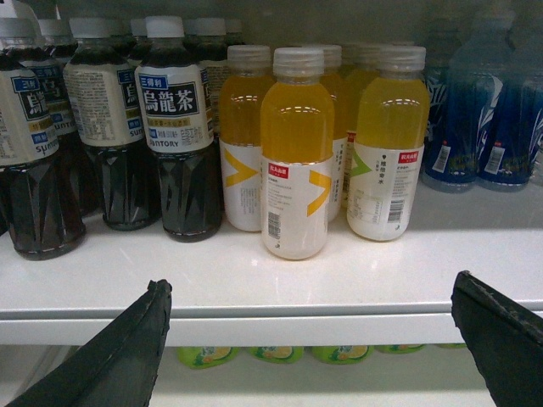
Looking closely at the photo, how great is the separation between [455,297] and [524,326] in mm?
25

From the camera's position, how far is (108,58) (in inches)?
11.88

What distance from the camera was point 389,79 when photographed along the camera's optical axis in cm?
29.2

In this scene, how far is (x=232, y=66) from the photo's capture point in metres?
0.302

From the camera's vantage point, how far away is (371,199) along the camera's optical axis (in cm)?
33.1

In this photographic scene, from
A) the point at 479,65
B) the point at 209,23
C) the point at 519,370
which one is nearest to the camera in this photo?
the point at 519,370

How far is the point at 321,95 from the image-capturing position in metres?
0.270

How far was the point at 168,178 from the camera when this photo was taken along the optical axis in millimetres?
318

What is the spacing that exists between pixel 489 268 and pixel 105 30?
1.368ft

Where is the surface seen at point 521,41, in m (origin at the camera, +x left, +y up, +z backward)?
(-0.297, 0.208, -0.411)

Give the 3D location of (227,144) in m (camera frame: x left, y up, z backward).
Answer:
(0.048, 0.064, -0.323)

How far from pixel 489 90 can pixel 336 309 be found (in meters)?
0.346

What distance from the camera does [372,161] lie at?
31.6 centimetres

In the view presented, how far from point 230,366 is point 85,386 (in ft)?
1.656

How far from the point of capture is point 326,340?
11.21 inches

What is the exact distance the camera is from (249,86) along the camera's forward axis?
11.92 inches

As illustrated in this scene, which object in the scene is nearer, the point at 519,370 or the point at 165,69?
the point at 519,370

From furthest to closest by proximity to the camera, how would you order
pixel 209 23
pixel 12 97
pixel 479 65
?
pixel 479 65 → pixel 209 23 → pixel 12 97

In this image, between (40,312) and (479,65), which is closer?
(40,312)

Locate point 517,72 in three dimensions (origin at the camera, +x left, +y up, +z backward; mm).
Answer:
(-299, 175, -420)

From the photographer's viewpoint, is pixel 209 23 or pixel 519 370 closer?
pixel 519 370

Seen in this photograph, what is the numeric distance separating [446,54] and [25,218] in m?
0.526

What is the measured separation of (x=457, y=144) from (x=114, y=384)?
475 millimetres
